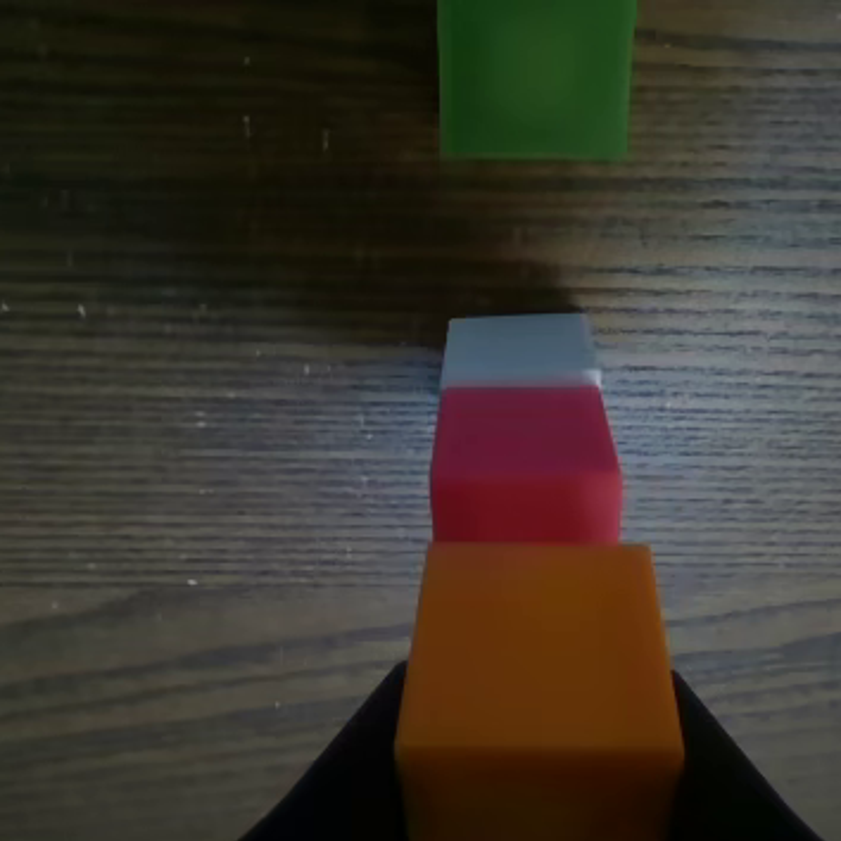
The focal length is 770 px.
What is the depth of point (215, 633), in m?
0.180
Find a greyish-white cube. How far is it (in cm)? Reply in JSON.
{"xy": [521, 352], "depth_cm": 13.1}
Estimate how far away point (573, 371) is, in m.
0.124
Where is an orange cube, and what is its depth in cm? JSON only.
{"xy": [540, 690], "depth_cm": 7.6}
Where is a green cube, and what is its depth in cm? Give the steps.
Pixel: (535, 77)
Edge pixels: (440, 80), (628, 80)
Size in pixels = 628 − 440 = 188 px
True size ≈ 2.5 cm
Distance from the camera = focal length × true size / size in pixels = 770 × 2.5 / 188 = 10.2 cm
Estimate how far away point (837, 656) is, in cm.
19.1
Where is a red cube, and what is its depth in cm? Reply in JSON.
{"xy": [523, 464], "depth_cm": 10.3}
